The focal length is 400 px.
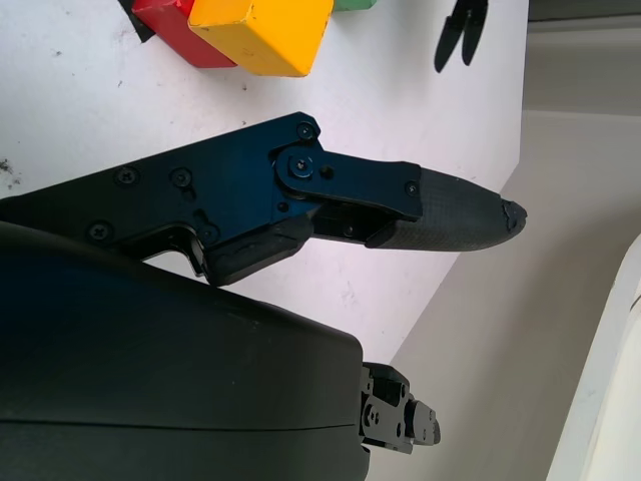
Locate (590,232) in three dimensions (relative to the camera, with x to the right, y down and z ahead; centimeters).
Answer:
(69.8, -2.3, 104.2)

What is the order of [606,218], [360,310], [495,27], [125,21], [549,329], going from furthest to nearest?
[606,218], [549,329], [495,27], [360,310], [125,21]

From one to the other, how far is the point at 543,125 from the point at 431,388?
1049 millimetres

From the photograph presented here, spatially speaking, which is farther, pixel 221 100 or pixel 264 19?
pixel 221 100

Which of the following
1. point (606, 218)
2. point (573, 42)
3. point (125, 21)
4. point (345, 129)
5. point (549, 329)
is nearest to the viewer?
point (125, 21)

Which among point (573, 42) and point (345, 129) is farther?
point (573, 42)

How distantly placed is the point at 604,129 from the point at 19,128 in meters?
1.571

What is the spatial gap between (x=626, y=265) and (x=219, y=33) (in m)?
0.847

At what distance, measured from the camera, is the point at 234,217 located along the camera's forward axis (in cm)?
8.3

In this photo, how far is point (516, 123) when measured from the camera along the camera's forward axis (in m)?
0.842

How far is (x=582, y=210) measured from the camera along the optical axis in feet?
3.596

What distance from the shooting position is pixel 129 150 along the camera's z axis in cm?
24.5

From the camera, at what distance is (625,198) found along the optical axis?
1.086 meters

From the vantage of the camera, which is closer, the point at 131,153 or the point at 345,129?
the point at 131,153

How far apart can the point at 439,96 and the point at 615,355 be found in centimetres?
51.1

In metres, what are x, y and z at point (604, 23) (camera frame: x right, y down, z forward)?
(1.252, -0.991, 1.776)

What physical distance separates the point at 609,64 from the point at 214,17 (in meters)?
1.895

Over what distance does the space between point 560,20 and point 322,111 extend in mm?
2239

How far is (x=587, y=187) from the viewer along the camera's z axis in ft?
3.754

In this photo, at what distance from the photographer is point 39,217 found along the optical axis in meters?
0.067

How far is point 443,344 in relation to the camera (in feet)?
3.072

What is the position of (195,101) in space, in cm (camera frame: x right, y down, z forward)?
(-9.2, -9.6, 26.9)

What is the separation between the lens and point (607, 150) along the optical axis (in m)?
1.229
